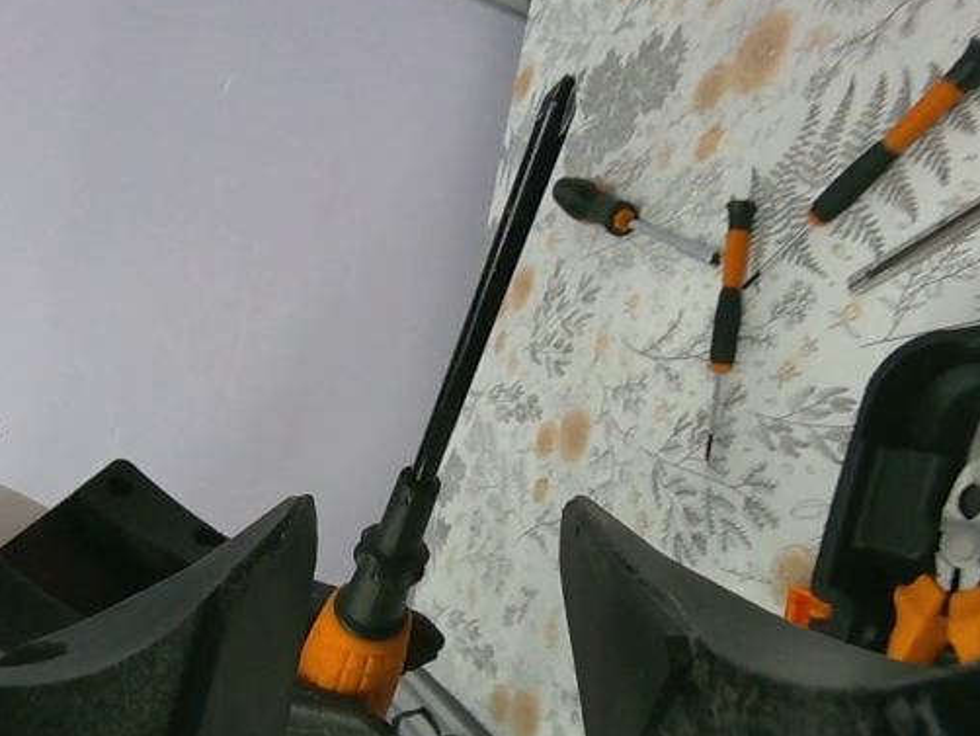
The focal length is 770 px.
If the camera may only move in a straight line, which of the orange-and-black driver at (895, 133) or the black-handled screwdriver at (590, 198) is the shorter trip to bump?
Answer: The orange-and-black driver.
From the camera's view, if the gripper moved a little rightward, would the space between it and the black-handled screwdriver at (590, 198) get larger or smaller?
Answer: Smaller.
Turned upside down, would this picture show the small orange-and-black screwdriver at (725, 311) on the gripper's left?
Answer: Yes.
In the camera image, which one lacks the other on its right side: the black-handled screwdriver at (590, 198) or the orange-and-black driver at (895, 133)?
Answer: The orange-and-black driver.
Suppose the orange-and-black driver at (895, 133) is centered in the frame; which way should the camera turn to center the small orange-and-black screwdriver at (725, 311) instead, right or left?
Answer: Left.
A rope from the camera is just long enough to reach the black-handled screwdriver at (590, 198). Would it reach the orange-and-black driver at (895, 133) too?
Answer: Yes.
